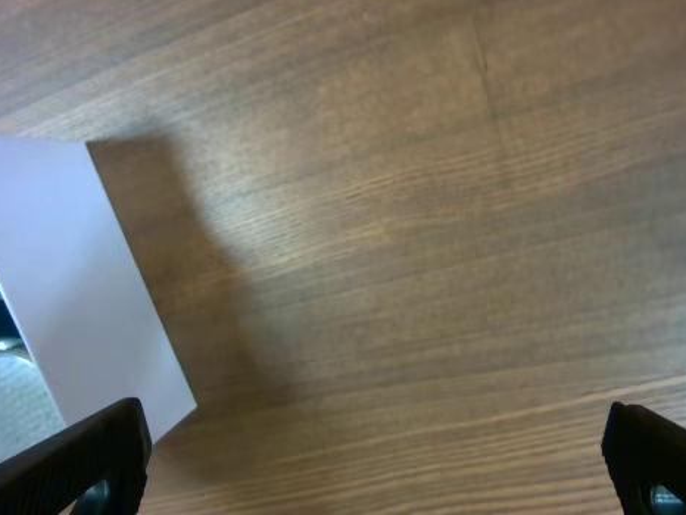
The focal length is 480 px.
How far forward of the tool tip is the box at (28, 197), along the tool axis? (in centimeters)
about 17 centimeters
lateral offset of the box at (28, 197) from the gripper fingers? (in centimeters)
19 centimeters left
